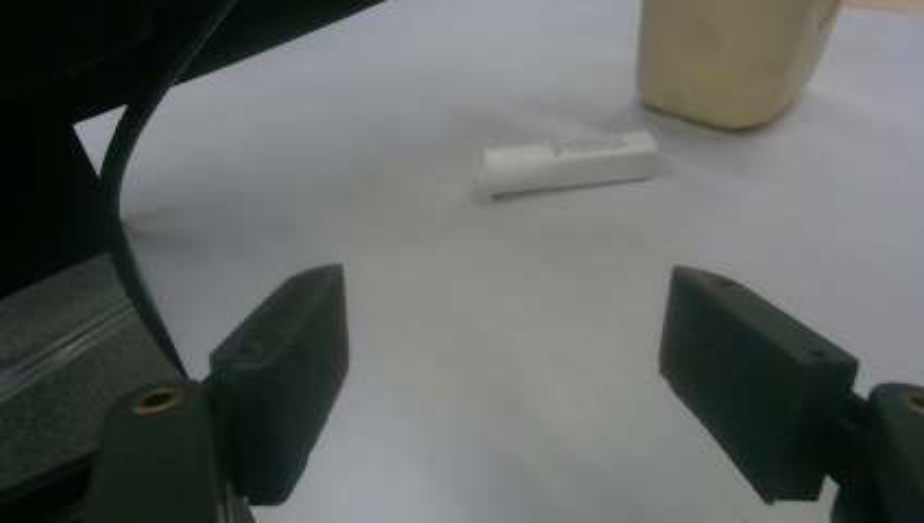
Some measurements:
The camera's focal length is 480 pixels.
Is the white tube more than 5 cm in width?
no
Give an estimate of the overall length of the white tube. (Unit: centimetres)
close to 9 cm
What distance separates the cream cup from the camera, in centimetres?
24 cm from the camera.
